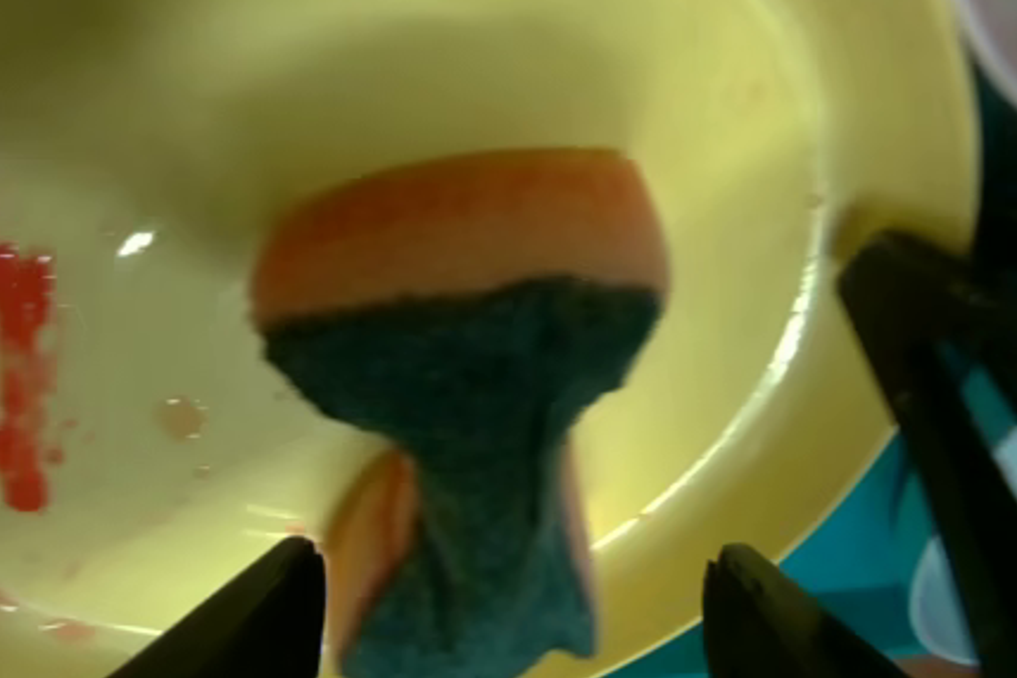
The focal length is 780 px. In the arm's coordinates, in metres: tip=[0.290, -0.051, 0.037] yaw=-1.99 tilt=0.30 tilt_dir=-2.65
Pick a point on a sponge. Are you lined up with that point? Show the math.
Sponge: at (457, 291)
Where the gripper would land: (486, 496)
Gap right in the picture ≈ -0.002 m
Gap up in the picture ≈ 0.031 m
Picture right, in the arm's axes = (cos(yaw), sin(yaw)) = (cos(-1.99), sin(-1.99)) = (-0.407, -0.913)
Picture up, in the arm's axes = (-sin(yaw), cos(yaw)) = (0.913, -0.407)
Move = gap right * picture right + gap up * picture up = -0.002 * (-0.407, -0.913) + 0.031 * (0.913, -0.407) = (0.029, -0.011) m
Target = tip + move = (0.290, -0.051) + (0.029, -0.011) = (0.319, -0.062) m
Length of the move = sqrt(0.029^2 + (-0.011)^2) = 0.031 m
Lined up (within 0.02 m)? 0.031 >= 0.02, so no
